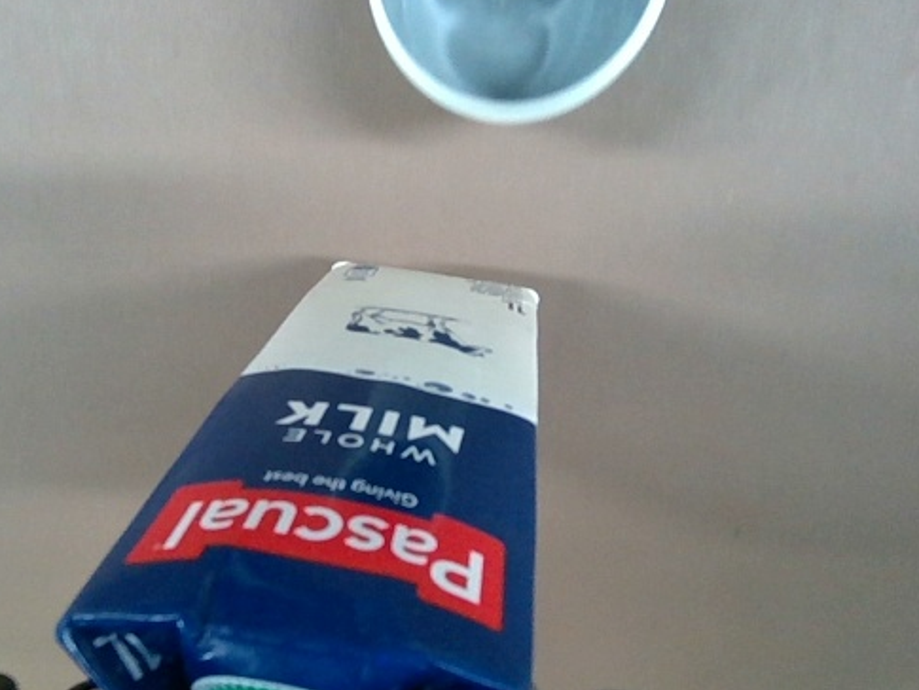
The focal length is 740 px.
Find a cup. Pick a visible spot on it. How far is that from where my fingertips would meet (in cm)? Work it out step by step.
Where the fingertips would meet: at (344, 657), depth ≈ 16.4 cm
Cup: at (508, 16), depth ≈ 27.9 cm
Forward = object depth - fingertip depth = 27.9 - 16.4 = 11.5 cm
Right of the fingertips ≈ 5.5 cm
Down from the fingertips ≈ -20.1 cm
Straight-line distance = √(forward² + right² + down²) = √(11.5² + 5.5² + (-20.1)²) = 23.8 cm
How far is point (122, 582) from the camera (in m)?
0.10
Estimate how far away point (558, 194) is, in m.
0.30
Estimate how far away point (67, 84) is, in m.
0.31
